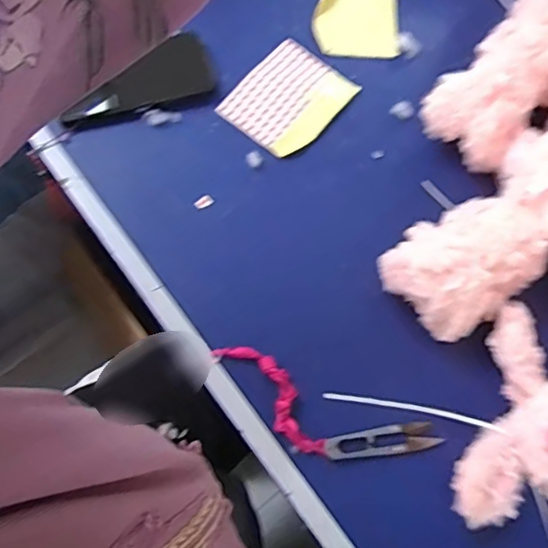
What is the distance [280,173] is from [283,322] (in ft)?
0.500

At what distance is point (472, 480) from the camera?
458mm

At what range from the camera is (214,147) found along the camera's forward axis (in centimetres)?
58.0

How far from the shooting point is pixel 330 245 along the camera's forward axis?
56.7 cm

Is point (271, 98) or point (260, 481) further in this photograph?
point (260, 481)

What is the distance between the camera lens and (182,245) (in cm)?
55.2

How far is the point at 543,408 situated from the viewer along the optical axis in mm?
468

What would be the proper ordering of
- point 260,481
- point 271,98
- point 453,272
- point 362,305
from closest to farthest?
point 453,272, point 362,305, point 271,98, point 260,481

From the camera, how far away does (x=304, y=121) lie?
59.6 centimetres

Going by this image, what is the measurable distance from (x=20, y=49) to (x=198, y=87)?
50.0 centimetres

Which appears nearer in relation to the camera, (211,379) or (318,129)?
(211,379)

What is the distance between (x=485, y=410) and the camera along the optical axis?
504 millimetres

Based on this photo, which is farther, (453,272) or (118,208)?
(118,208)

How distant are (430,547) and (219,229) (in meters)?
0.341

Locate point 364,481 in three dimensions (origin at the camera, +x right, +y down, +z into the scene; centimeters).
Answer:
(7.8, 17.8, 49.2)

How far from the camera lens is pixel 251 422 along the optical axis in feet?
1.627

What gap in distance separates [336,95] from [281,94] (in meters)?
0.058

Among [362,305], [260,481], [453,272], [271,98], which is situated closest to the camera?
[453,272]

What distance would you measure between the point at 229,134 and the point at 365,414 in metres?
0.306

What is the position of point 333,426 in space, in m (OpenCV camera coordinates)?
(0.051, 0.131, 0.494)

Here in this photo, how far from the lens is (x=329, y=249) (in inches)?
22.25

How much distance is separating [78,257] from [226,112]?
359mm

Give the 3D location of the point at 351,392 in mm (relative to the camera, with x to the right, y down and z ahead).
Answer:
(69, 106, 513)
